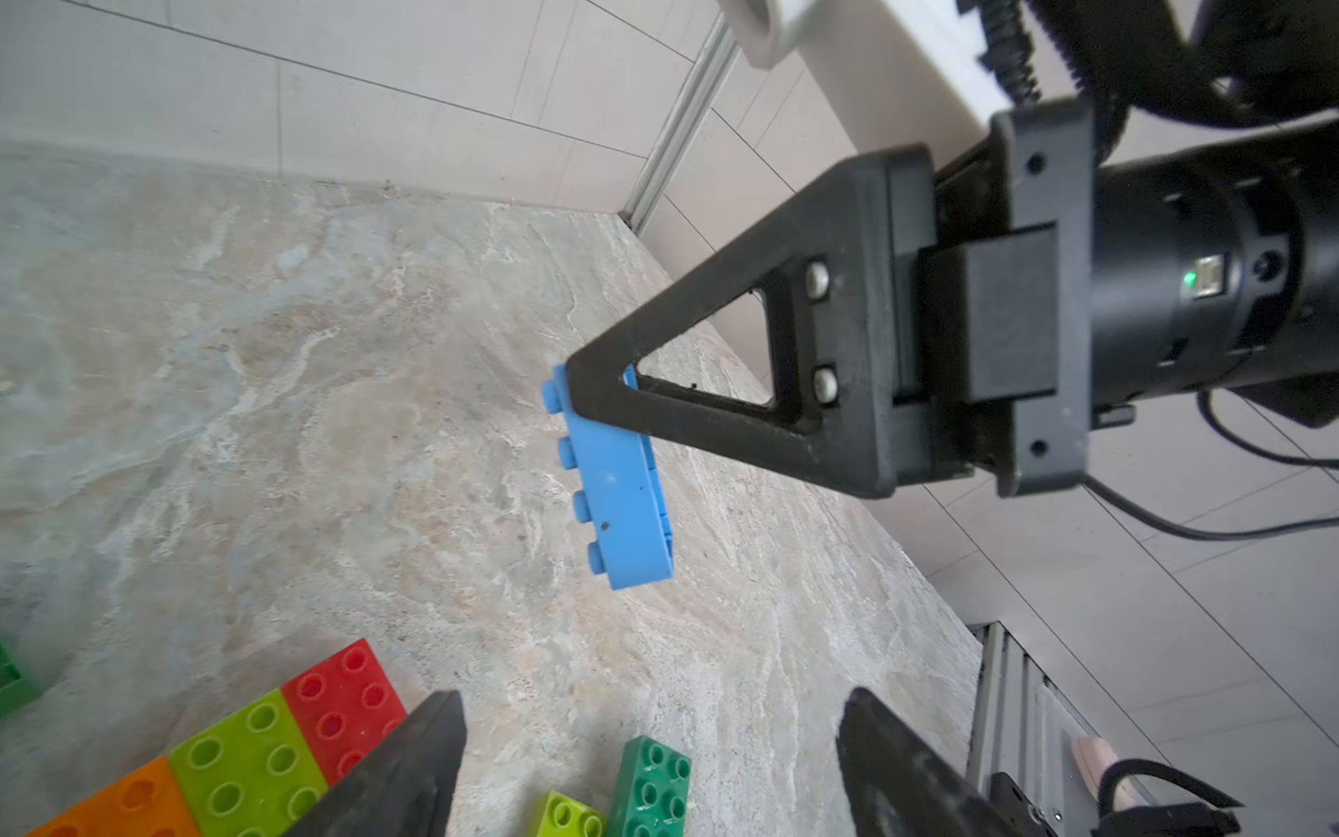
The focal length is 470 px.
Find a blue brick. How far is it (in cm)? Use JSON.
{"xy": [616, 501], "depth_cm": 14.1}
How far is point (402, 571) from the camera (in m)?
0.257
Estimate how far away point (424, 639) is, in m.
0.243
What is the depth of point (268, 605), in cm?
21.8
